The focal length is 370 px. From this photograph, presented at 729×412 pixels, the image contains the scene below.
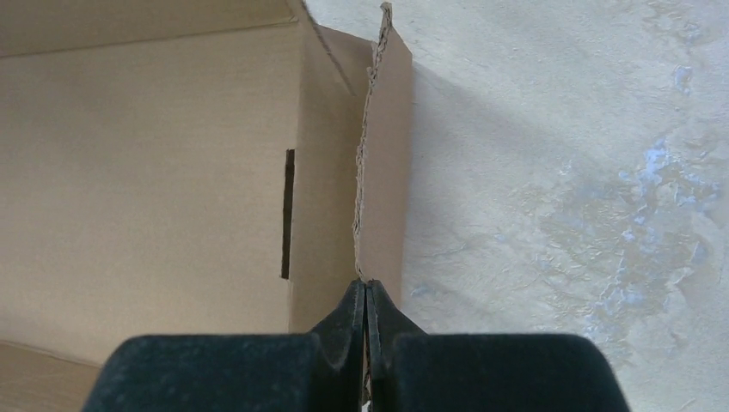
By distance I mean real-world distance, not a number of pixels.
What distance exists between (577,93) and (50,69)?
315mm

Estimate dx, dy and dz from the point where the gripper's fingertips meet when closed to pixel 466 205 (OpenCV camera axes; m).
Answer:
(0.054, -0.029, 0.057)

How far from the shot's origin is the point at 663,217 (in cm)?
19.3

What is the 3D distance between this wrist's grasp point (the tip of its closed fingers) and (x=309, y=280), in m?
0.072

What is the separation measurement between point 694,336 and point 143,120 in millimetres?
330

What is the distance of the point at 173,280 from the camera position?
22.4 centimetres

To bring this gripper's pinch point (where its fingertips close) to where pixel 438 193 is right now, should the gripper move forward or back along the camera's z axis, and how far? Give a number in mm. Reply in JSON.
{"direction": "forward", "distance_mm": 59}

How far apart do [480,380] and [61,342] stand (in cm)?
30.0

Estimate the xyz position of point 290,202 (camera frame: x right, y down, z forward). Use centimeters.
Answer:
(-4.6, -0.5, 21.5)

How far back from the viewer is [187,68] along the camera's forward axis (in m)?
0.221

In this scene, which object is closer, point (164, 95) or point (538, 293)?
point (538, 293)

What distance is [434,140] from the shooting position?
20.7cm

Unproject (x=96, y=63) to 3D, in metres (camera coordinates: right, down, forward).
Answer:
(-0.170, -0.091, 0.227)

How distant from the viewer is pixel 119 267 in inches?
9.02

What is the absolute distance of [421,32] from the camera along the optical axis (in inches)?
8.18

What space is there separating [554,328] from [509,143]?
0.337ft

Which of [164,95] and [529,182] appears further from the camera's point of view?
[164,95]

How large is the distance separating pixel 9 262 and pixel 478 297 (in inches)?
11.73

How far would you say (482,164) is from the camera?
8.04 inches

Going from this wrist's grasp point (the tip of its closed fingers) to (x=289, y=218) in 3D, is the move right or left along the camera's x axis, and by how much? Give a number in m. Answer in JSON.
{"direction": "left", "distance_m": 0.045}

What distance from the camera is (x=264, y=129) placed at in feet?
0.710

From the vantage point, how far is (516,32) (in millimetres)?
202

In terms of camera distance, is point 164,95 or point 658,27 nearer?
point 658,27

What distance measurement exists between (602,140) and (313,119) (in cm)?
15.7

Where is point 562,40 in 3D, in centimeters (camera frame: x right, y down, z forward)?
(10.3, -9.2, 19.9)
